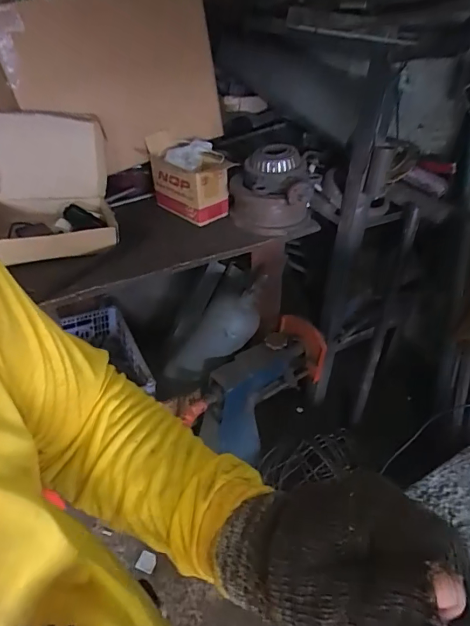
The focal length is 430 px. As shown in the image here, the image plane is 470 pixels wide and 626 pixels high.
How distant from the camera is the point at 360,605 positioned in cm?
17.2

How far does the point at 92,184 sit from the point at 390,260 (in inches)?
35.02

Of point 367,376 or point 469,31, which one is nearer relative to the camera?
point 469,31

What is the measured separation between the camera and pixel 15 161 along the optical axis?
1049mm

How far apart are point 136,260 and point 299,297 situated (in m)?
0.77

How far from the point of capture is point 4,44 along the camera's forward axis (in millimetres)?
903

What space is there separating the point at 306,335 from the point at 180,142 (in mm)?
678

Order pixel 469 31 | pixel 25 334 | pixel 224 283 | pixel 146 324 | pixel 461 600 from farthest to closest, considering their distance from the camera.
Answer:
pixel 146 324, pixel 224 283, pixel 469 31, pixel 25 334, pixel 461 600

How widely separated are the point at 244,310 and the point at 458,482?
0.81m

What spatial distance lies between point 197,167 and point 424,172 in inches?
26.37

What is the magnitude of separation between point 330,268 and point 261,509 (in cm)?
123.5

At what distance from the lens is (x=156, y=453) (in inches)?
11.79

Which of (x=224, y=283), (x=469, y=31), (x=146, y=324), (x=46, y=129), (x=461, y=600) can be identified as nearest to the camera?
(x=461, y=600)

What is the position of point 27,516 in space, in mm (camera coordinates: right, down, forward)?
(-96, 94, 198)

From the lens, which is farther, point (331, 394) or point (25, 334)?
point (331, 394)

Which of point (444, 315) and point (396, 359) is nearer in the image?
point (444, 315)

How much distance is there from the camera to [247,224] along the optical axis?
1.16m

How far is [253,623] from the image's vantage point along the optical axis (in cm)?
110.0

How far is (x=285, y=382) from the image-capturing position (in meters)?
1.30

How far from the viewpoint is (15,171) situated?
105.8 cm

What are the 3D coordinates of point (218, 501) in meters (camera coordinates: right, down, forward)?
(-0.010, 0.115, 0.263)

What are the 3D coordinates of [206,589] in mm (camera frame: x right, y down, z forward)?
(-77, 752, 1168)

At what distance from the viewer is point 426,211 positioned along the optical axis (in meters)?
1.13
